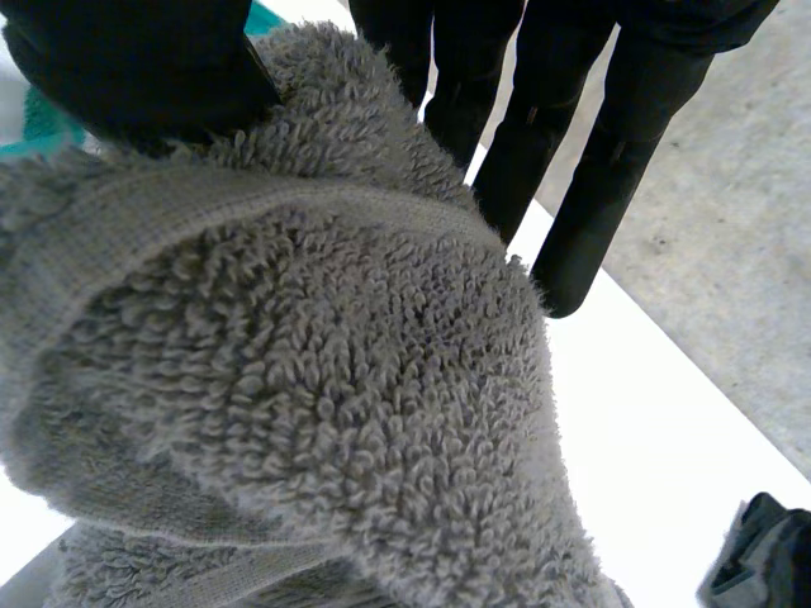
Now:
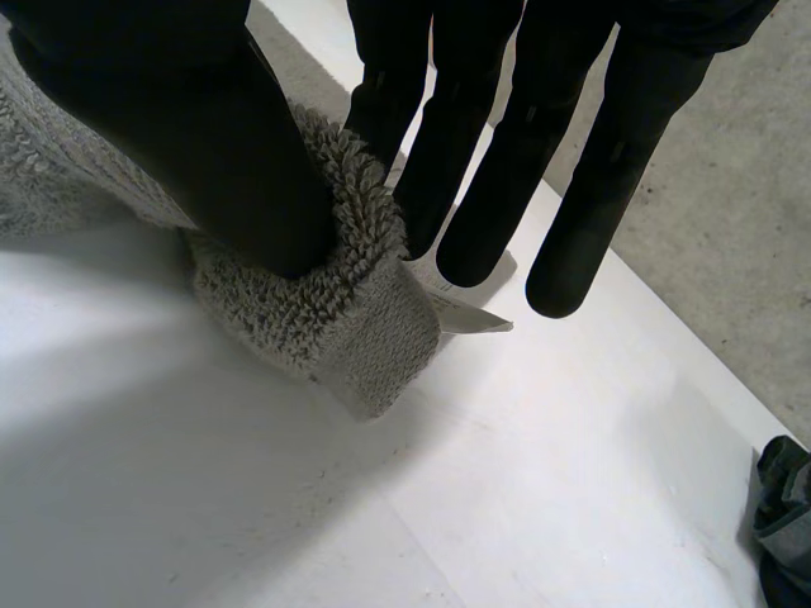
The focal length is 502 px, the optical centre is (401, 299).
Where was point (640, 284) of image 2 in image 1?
[652, 331]
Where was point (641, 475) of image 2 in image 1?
[610, 538]
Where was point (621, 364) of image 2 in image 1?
[611, 428]
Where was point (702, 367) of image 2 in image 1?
[704, 417]
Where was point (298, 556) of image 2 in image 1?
out of view
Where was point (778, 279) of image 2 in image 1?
[786, 329]
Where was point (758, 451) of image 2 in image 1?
[745, 503]
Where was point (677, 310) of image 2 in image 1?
[690, 354]
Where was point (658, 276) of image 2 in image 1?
[672, 321]
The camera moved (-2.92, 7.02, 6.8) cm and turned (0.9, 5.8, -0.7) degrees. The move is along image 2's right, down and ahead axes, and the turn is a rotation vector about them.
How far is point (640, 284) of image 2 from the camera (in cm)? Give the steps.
In image 1: (652, 331)
Lens distortion: small
Without the rotation = (652, 331) rotated by (-0.9, -5.8, 0.7) degrees = (591, 340)
Shift in y = 340 − 284 = 56 px
Pixels from centre = 340 − 299 = 41 px
Depth = (focal length × move down − pixels from centre × move ahead) ÷ shift = (502 × 7.02 − 41 × 6.8) ÷ 56 = (3524.04 − 278.8) ÷ 56 = 3245.24 ÷ 56 = 58.0 cm
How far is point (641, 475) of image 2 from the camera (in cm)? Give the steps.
In image 1: (610, 538)
Lens distortion: small
Without the rotation = (610, 538) rotated by (-0.9, -5.8, 0.7) degrees = (551, 541)
Shift in x = 551 − 641 = -90 px
Pixels from centre = 551 − 401 = 150 px
Depth = (focal length × move right − pixels from centre × move ahead) ÷ shift = (502 × (-2.92) − 150 × 6.8) ÷ (-90) = (-1465.84 − 1020) ÷ (-90) = -2485.84 ÷ (-90) = 27.6 cm
